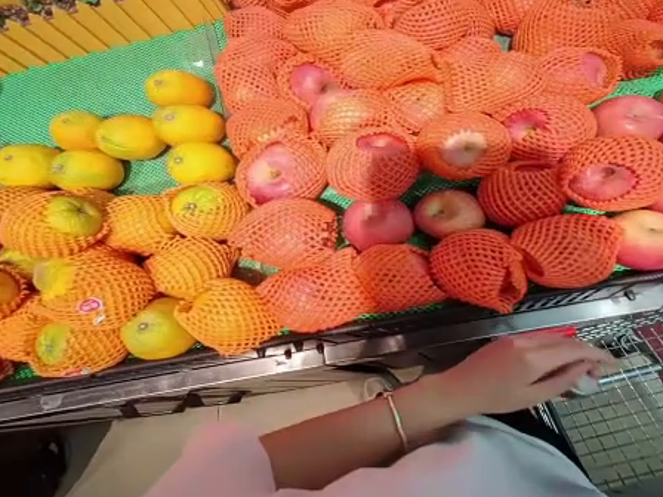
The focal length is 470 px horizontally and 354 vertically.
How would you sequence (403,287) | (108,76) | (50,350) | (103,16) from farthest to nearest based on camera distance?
(108,76), (103,16), (50,350), (403,287)

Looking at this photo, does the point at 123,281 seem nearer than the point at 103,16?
Yes

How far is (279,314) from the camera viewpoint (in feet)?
1.64

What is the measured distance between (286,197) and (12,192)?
36.8 centimetres

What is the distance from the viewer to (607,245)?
43.3 cm

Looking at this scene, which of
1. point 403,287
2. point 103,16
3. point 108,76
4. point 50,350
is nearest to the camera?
point 403,287

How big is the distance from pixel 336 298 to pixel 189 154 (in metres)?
0.30

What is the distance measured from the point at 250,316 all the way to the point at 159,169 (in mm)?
327

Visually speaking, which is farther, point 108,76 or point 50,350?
point 108,76

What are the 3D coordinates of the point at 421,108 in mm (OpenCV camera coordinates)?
(108, -220, 524)

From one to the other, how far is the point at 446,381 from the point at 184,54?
28.17 inches

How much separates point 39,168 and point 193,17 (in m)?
0.38

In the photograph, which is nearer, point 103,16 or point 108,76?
point 103,16

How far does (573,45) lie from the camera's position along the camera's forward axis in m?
0.50

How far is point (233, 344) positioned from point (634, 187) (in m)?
0.44

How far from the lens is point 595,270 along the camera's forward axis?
43.9 cm

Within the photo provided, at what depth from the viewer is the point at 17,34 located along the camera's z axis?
0.68 m

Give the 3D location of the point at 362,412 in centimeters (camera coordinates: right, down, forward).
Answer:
(2.6, 17.2, 40.8)

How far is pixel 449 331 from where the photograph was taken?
0.71 meters

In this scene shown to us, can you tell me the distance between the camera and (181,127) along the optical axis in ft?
1.89

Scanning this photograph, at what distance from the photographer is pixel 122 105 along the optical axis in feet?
2.43

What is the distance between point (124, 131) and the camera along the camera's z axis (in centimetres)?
58.1

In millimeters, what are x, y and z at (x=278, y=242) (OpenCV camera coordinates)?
(-51, -10, 461)
